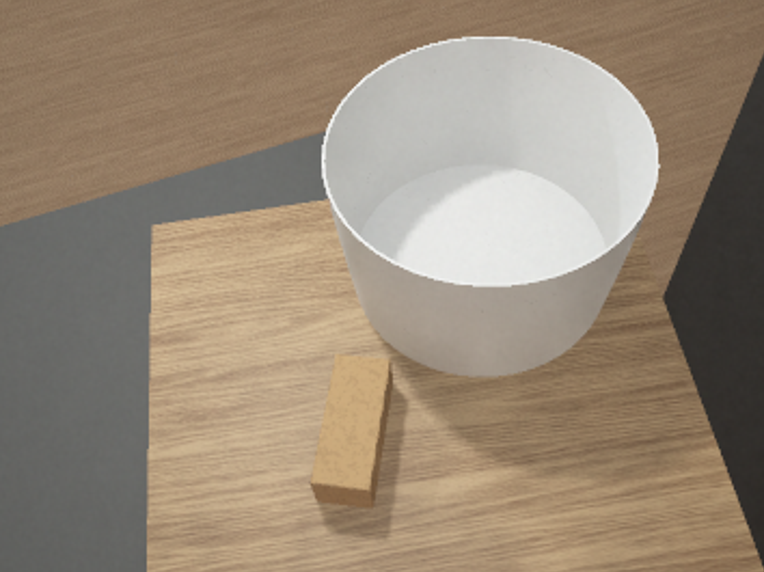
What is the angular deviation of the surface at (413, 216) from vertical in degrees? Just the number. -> 90
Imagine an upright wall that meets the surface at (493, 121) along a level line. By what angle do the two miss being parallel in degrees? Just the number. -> 5
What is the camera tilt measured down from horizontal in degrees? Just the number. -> 55
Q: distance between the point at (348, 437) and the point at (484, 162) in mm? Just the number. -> 264
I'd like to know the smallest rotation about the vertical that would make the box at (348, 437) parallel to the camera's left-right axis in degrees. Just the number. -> 82
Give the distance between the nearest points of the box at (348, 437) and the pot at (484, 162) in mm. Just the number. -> 19
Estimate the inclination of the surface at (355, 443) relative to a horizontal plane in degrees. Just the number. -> 0
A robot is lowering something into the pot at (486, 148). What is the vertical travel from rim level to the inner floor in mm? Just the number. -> 115
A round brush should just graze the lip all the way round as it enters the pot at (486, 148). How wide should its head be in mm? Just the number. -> 202
